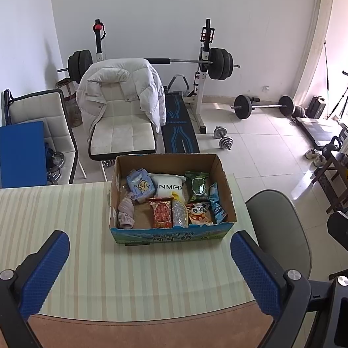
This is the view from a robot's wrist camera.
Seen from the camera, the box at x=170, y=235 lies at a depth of 21 in.
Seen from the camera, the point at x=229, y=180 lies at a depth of 29 in.
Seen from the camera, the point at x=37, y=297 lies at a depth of 2 in.
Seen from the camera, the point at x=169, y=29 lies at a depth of 64 in.
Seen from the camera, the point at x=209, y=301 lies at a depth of 19 in.
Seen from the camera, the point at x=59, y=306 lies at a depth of 16 in.
